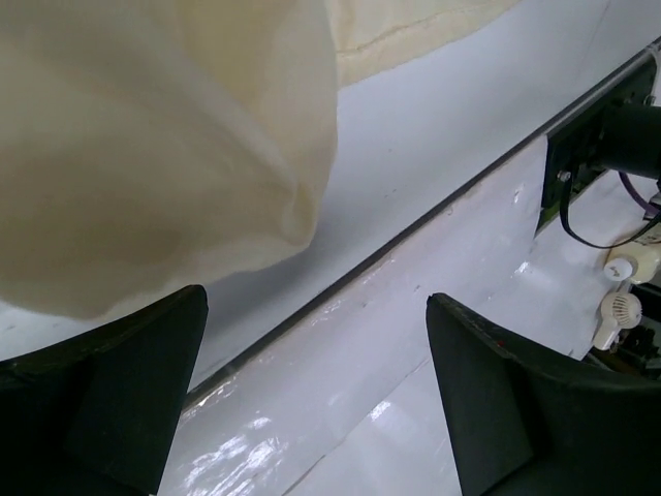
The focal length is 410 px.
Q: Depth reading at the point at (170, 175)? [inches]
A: 6.4
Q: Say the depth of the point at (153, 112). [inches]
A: 5.9
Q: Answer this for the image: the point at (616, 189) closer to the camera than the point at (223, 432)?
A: no
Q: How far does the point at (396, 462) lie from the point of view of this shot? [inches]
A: 16.6
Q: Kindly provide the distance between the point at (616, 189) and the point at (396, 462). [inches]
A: 17.5
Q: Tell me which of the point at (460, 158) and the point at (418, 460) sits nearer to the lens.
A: point at (460, 158)
